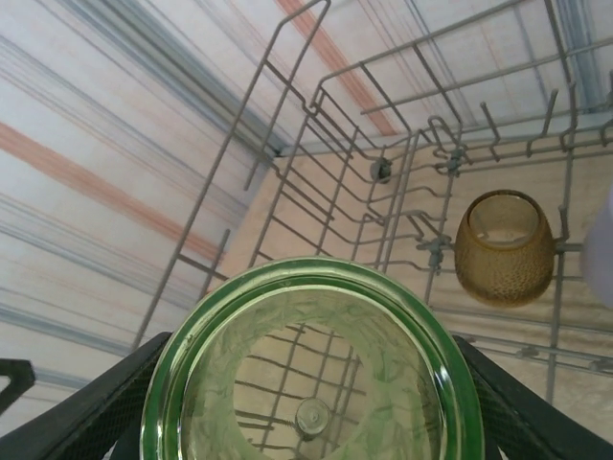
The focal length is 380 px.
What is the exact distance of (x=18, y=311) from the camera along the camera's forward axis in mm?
561

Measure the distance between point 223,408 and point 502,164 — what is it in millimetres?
418

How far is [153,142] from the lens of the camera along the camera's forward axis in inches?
26.14

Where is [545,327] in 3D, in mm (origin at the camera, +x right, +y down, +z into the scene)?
(205, 85, 318)

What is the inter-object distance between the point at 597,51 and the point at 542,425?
0.411 meters

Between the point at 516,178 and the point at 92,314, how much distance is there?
655 mm

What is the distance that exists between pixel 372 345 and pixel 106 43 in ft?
2.250

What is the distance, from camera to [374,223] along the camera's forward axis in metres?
0.508

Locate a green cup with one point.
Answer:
(306, 374)

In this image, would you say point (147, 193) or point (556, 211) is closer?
point (556, 211)

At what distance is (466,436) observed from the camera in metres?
0.074

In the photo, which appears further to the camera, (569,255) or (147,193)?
(147,193)

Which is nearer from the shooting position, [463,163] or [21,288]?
[463,163]

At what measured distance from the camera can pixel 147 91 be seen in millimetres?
649

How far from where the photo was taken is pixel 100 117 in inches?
23.84

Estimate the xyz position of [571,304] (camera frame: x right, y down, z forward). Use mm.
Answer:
(224, 64, 313)

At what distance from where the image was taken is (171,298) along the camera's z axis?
713mm

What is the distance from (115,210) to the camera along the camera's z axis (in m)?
0.636
